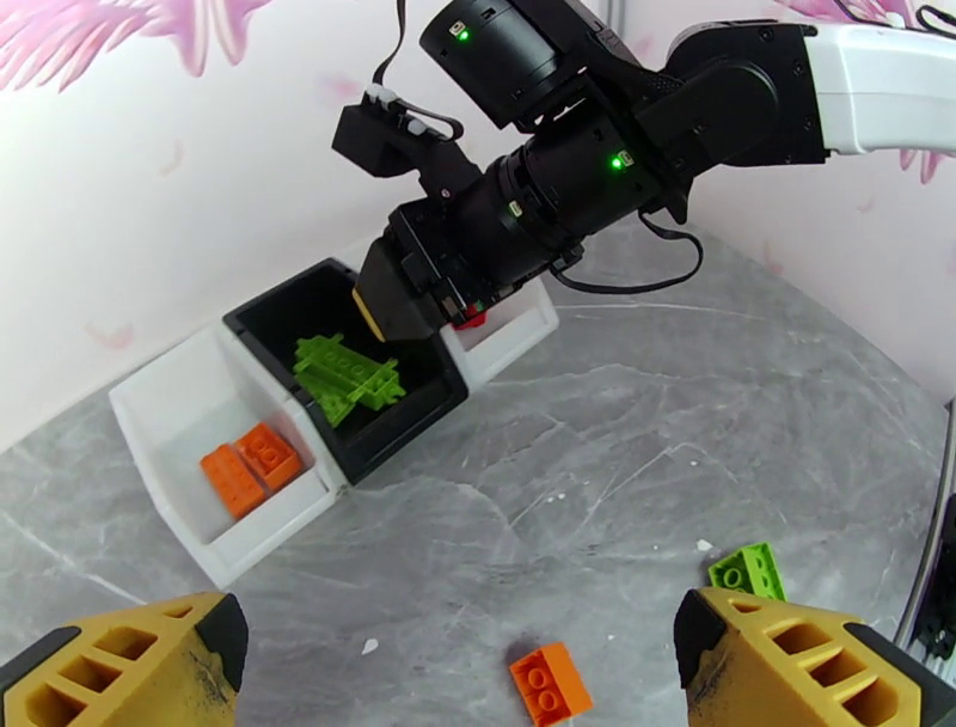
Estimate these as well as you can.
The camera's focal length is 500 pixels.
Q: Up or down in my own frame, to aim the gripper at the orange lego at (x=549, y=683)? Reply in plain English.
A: In the gripper frame, pointing straight at the orange lego at (x=549, y=683) requires the gripper to move down.
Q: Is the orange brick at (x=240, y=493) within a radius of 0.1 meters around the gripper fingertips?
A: nope
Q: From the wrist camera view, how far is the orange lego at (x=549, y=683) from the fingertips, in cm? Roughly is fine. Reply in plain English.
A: The gap from the gripper tips to the orange lego at (x=549, y=683) is around 21 centimeters.
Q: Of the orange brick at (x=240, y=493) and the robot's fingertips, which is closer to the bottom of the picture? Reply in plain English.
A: The robot's fingertips are closer to the bottom edge than the orange brick at (x=240, y=493).
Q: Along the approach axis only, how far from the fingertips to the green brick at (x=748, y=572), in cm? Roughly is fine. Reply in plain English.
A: Ignoring sideways offset, the green brick at (x=748, y=572) is ahead of the fingertips along the tool axis by 13 centimeters.
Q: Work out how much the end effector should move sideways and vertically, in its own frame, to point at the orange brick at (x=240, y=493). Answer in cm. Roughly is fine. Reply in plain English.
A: Aligning the claw with the orange brick at (x=240, y=493) in the gripper's frame takes 17 centimeters to the left and 15 centimeters down.
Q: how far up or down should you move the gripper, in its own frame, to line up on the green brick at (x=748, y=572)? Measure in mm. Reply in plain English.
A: The gripper's vertical error to the green brick at (x=748, y=572), expressed in its own frame, is 160 millimeters down.
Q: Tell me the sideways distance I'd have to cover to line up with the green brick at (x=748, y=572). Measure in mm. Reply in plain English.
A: The sideways correction needed to align the end effector with the green brick at (x=748, y=572) is 192 millimeters to the right.
